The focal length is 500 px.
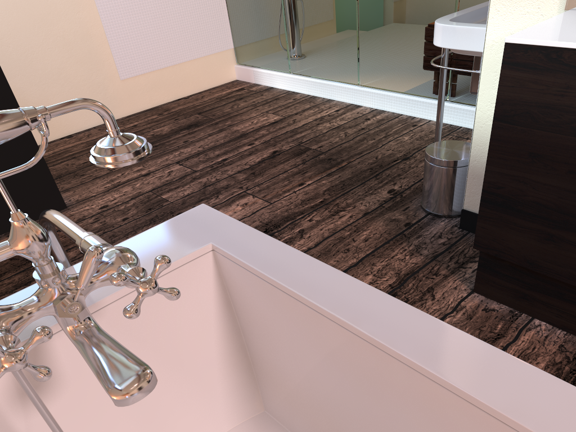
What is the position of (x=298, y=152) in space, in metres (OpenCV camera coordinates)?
(0.06, -0.49, 2.91)

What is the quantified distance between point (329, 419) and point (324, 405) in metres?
0.03

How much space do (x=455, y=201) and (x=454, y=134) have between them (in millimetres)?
970

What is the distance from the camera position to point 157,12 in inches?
145

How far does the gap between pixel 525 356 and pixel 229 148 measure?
210 centimetres

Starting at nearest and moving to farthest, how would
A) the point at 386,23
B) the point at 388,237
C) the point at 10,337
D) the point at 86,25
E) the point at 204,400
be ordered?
the point at 10,337, the point at 204,400, the point at 388,237, the point at 386,23, the point at 86,25

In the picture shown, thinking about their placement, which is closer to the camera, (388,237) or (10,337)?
(10,337)

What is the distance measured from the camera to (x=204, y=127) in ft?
11.3

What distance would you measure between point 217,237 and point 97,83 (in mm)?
3100

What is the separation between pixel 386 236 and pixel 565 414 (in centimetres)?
154

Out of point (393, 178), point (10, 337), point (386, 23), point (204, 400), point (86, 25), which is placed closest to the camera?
point (10, 337)

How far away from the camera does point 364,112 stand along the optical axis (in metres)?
3.37

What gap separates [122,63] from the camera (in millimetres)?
3641

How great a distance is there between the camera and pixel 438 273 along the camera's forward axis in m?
1.85

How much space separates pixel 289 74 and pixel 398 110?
104 centimetres

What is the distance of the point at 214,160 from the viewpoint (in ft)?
9.64

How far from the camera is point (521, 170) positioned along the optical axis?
1351mm

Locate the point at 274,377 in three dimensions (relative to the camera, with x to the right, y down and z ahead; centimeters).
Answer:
(-3, 29, 101)

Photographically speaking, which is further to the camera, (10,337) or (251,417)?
(251,417)

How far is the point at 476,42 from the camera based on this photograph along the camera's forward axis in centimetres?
182

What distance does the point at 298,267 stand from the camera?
2.75 ft

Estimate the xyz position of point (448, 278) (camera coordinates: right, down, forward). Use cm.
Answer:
(59, 15, 182)

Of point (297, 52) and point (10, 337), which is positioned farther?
point (297, 52)
